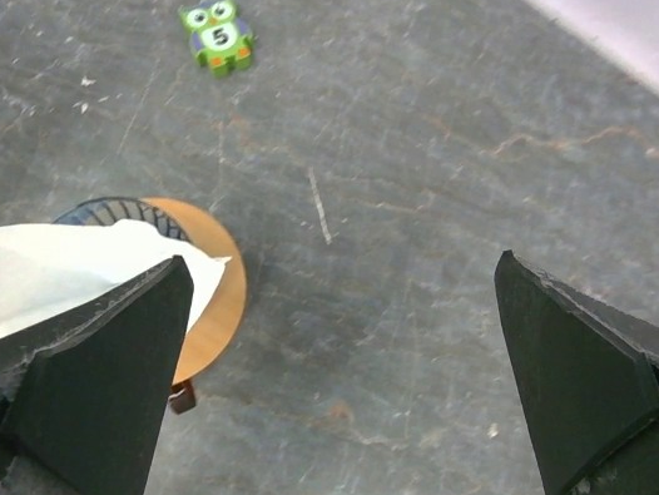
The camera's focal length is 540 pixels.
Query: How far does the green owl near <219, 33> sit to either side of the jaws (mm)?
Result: 113mm to the left
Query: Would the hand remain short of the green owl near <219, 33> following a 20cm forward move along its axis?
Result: Yes
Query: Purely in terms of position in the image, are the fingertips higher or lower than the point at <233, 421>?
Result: Higher
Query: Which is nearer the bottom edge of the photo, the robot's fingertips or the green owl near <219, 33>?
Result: The robot's fingertips
